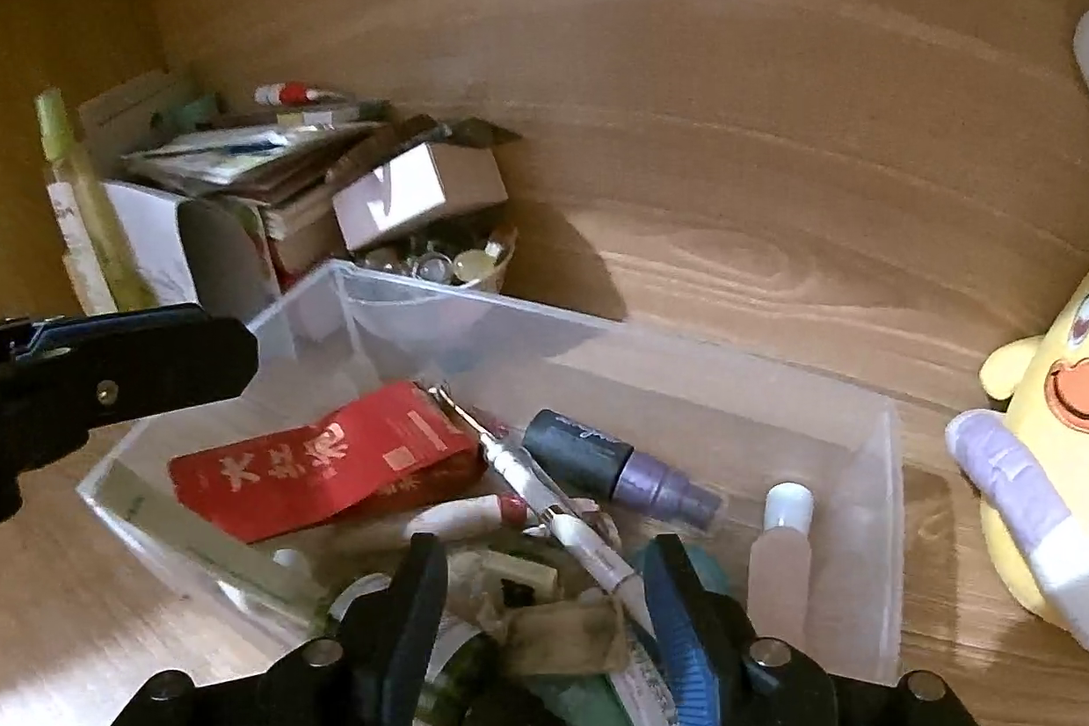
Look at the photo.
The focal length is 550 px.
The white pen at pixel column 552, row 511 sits 19.9 centimetres from the camera.
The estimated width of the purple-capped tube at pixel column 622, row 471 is 2.4 centimetres.
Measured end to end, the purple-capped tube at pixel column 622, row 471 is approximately 8.7 centimetres.
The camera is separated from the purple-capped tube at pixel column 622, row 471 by 21.8 centimetres.
